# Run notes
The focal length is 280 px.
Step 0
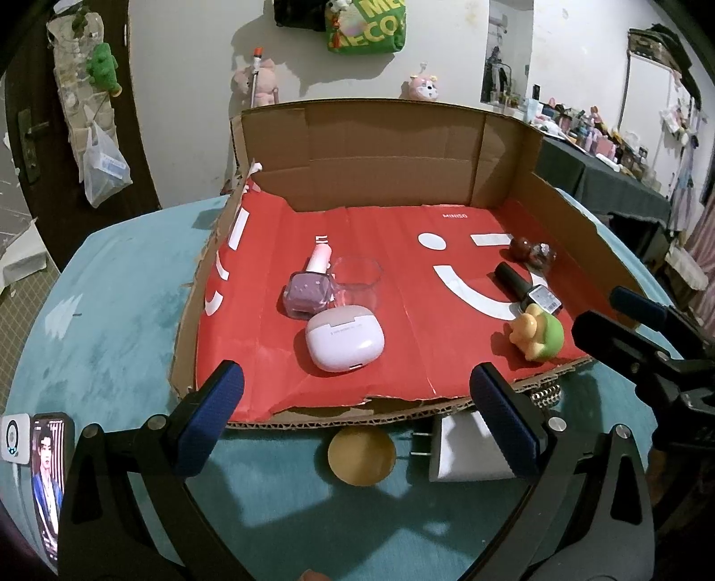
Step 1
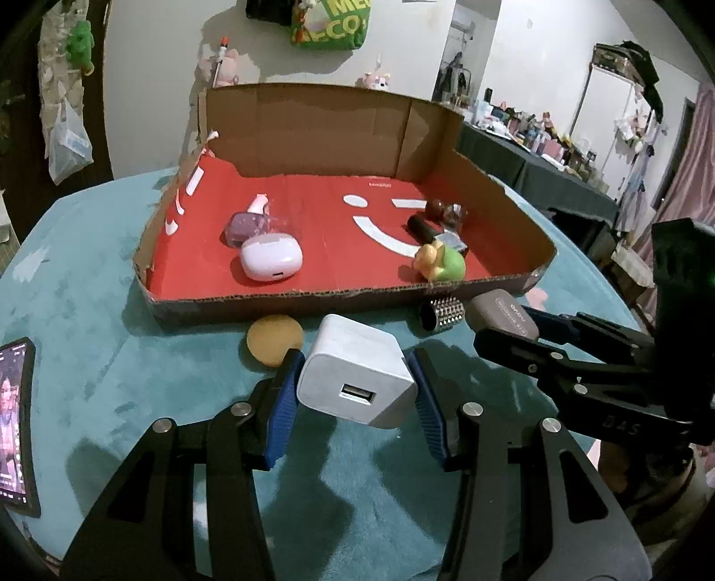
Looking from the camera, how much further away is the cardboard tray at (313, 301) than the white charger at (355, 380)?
7.8 centimetres.
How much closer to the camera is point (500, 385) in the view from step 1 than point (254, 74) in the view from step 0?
63.7 centimetres.
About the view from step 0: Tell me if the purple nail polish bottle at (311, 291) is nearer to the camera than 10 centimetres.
No.
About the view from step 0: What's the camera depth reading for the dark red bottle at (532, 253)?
25.9 centimetres.
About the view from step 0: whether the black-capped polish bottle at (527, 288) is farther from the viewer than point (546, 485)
Yes.
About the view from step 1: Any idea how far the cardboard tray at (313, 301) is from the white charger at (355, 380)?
8.6 centimetres.
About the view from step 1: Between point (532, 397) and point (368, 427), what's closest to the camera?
Point (368, 427).
